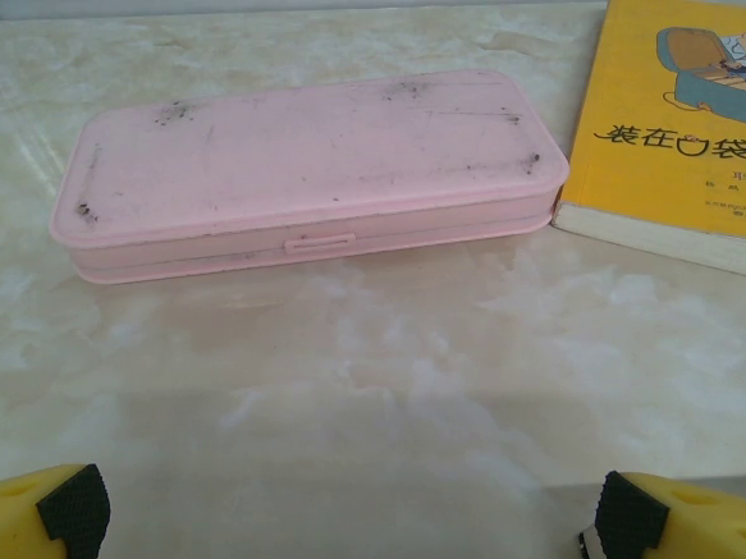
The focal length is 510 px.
Query: If this photo were rotated 360 degrees, which side would the yellow book be on, left or right?
Result: right
Query: If the photo were flipped vertically, which side would the yellow book be on, right or left?
Result: right
